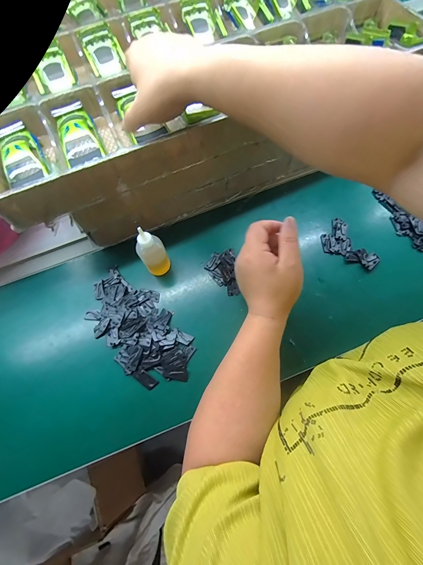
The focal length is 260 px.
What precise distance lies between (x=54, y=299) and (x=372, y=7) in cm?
69.4

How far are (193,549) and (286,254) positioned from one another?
27.9 centimetres

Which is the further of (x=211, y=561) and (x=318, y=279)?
(x=318, y=279)

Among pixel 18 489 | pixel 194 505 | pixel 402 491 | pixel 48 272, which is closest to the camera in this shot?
pixel 402 491

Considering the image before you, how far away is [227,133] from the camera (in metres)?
0.335

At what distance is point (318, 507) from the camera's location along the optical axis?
0.173 metres

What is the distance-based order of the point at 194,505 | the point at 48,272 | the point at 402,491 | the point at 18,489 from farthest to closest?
1. the point at 48,272
2. the point at 18,489
3. the point at 194,505
4. the point at 402,491

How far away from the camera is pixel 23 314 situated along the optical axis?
422mm

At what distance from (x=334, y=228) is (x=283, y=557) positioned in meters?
0.410

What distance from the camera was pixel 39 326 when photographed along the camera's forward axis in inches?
16.29

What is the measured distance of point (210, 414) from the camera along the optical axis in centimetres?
30.3

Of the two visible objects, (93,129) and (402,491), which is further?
(93,129)

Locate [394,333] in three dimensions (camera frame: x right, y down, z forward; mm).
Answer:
(180, 50, 257)

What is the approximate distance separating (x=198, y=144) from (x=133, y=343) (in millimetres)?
284

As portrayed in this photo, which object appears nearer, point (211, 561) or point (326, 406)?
point (211, 561)

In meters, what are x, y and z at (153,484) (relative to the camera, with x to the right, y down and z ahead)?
(-0.169, 0.592, 0.770)

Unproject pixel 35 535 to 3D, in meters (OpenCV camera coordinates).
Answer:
(-0.397, 0.570, 0.591)

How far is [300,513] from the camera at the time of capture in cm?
17.5

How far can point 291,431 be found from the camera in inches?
9.44

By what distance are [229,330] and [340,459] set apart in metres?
0.222

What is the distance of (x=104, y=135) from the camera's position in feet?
1.282

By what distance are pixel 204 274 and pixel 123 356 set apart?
17.2cm

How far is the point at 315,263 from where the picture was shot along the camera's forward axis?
0.417 metres
